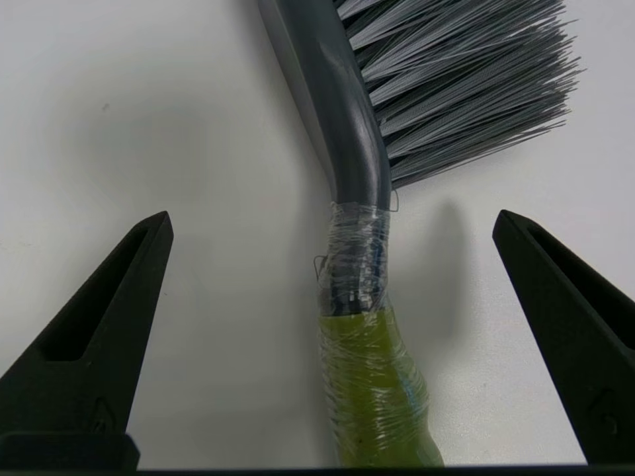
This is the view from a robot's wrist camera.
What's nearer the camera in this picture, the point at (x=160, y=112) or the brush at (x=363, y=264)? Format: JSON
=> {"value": "brush at (x=363, y=264)"}
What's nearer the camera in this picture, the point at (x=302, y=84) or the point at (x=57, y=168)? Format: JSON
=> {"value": "point at (x=302, y=84)"}
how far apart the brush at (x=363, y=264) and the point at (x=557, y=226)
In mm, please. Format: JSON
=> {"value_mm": 81}
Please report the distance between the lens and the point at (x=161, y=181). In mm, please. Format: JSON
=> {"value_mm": 151}
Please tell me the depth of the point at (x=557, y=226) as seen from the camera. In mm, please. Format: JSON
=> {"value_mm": 151}
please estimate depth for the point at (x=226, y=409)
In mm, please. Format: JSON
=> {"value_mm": 139}
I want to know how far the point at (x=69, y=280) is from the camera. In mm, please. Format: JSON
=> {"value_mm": 144}
